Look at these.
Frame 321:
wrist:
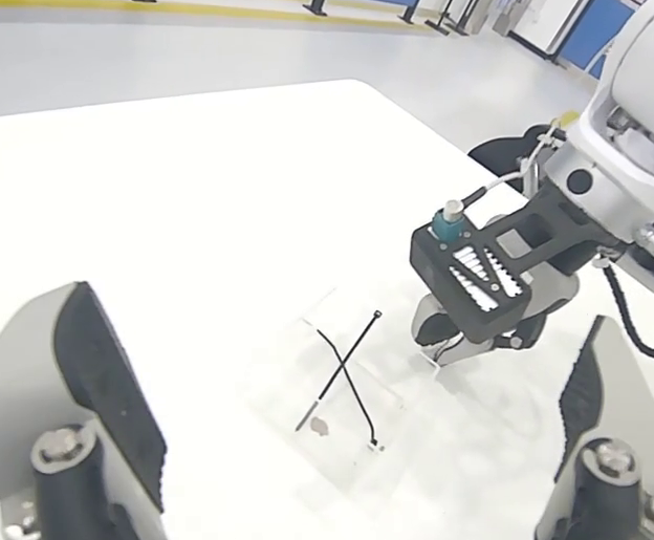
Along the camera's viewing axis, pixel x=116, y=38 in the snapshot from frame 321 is 2.04 metres out.
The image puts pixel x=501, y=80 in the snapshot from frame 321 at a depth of 4.16 metres.
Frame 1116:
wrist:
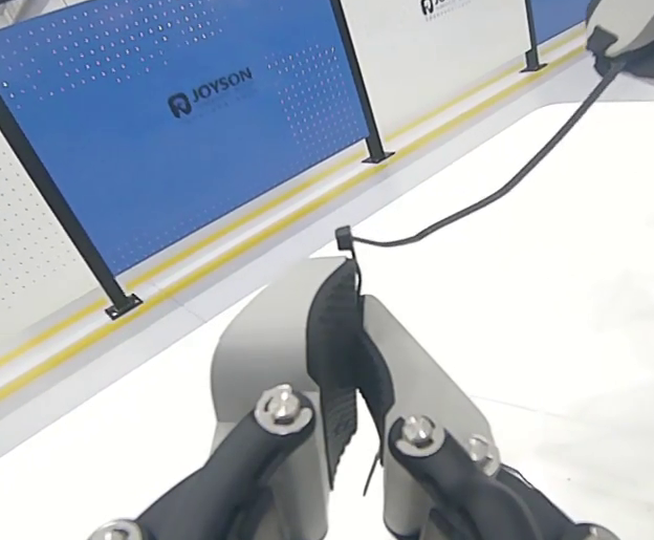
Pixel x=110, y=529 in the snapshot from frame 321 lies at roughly 0.07 metres from the camera.
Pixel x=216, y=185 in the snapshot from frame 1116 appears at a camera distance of 2.28 metres.
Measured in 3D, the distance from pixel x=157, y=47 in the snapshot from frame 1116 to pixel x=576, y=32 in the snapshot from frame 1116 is 2.82 metres.
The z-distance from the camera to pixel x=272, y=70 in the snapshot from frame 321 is 2.41 metres.
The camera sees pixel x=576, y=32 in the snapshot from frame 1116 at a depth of 3.37 metres.
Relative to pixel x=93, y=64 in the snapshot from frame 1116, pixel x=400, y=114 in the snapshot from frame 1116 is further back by 0.88 metres.
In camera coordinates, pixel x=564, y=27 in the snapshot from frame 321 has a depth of 4.65 metres.
